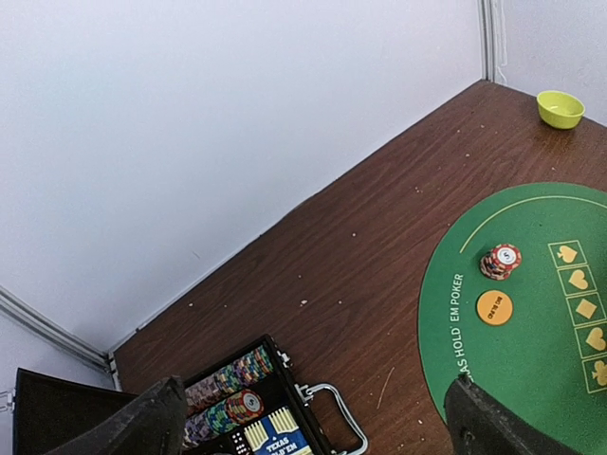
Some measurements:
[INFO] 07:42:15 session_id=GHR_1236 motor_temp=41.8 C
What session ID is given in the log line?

The session ID is GHR_1236.

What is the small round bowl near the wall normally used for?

Holding food or small items

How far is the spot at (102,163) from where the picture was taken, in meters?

~0.379 m

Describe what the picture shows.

A dark wooden surface beside white walls holds an open black case of poker chips, a green poker mat with a stack of chips and an orange disc on it, and a small yellow-green bowl.

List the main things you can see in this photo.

Open case, poker chips, playing cards, green mat, yellow-green bowl

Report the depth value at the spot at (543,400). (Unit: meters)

~0.268 m

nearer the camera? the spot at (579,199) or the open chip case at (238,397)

the open chip case at (238,397)

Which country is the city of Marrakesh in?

Morocco

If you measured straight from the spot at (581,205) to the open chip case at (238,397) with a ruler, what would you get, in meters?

~0.596 m

